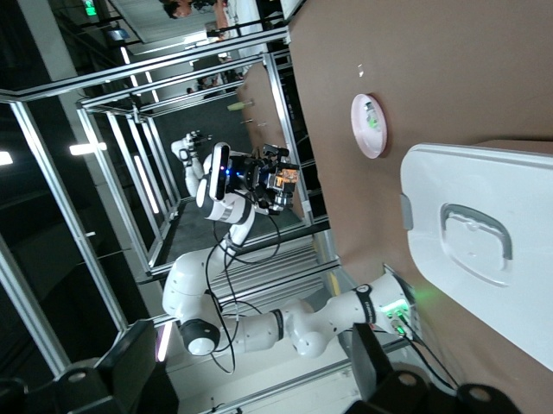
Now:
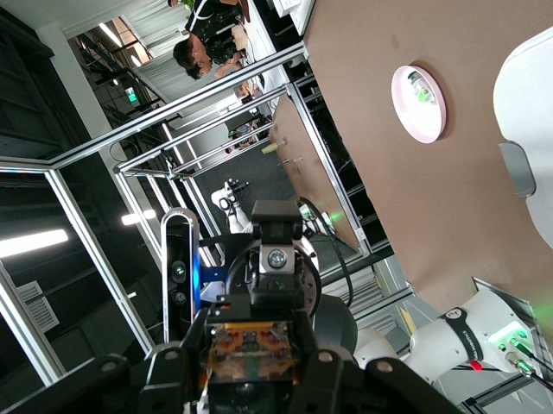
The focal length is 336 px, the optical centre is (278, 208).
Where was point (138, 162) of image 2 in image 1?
[102, 102]
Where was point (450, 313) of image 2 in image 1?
[360, 288]
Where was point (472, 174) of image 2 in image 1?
[395, 190]
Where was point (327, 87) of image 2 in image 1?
[301, 79]
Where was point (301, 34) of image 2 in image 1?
[286, 19]
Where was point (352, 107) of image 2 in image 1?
[319, 102]
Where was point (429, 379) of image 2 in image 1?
[335, 331]
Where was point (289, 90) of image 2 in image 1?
[266, 60]
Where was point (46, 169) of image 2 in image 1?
[12, 100]
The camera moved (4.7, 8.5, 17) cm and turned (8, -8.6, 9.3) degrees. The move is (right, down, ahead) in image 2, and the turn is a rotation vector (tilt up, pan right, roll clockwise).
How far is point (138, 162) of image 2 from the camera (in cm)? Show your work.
Match in image 1: (102, 102)
Lens distortion: small
With the camera's turn undone = (102, 102) rotated by (-8, 8.6, -9.3) degrees = (156, 180)
Disparity in x = 156 − 138 = 18 px
Pixels from centre = 156 − 278 = -122 px
Depth = (focal length × move right − pixels from centre × move ahead) / disparity = (336 × 4.7 − (-122) × 17) / 18 = (1579.2 − (-2074)) / 18 = 3653.2 / 18 = 203.0 cm
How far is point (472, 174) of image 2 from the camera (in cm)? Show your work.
Match in image 1: (395, 190)
Lens distortion: small
With the camera's turn undone = (395, 190) rotated by (-8, 8.6, -9.3) degrees = (454, 213)
Disparity in y = 213 − 174 = 39 px
Pixels from centre = 213 − 208 = 5 px
Depth = (focal length × move down − pixels from centre × move ahead) / disparity = (336 × 8.5 − 5 × 17) / 39 = (2856 − 85) / 39 = 2771 / 39 = 71.1 cm
